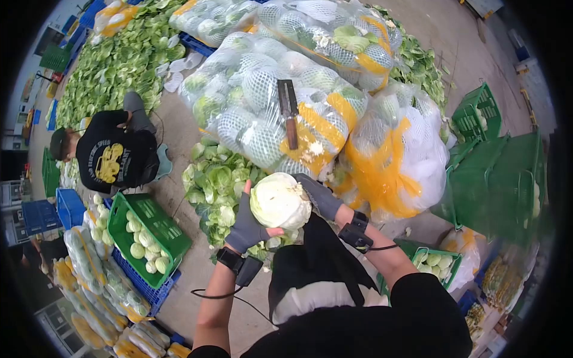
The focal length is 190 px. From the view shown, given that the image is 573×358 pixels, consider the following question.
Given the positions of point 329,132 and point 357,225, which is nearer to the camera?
point 357,225

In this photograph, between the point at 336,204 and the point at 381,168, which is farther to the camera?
the point at 381,168

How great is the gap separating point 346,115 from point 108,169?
3.902 ft

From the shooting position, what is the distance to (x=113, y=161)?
65.1 cm

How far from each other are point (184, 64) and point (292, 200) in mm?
1514

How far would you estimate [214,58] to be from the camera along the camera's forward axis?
63.1 centimetres

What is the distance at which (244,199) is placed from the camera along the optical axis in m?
0.388

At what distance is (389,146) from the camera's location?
634 millimetres

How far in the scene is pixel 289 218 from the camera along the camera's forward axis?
35.9cm

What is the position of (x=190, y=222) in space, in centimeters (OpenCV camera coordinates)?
(-75.2, 34.7, 128.3)

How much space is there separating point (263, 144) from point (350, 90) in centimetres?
37.8

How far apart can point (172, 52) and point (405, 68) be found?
1.949m

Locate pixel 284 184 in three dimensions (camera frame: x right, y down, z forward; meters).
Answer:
(-0.004, 0.012, 0.377)

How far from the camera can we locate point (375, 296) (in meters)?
0.350

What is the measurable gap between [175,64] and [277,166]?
1383 millimetres

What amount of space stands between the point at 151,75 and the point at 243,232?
172.7 centimetres

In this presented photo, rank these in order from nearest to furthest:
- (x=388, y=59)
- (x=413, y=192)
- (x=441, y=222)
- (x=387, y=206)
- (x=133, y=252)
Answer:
(x=388, y=59) < (x=413, y=192) < (x=387, y=206) < (x=133, y=252) < (x=441, y=222)

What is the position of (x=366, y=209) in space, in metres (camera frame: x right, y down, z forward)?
(0.385, 0.148, 0.817)

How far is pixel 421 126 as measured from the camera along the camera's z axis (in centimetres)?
64.1

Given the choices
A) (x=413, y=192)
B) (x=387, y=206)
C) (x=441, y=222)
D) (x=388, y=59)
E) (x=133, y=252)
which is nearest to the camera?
(x=388, y=59)

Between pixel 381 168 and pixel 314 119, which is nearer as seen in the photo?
pixel 314 119

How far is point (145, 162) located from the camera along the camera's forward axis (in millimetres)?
894

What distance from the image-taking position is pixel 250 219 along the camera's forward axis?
0.375m
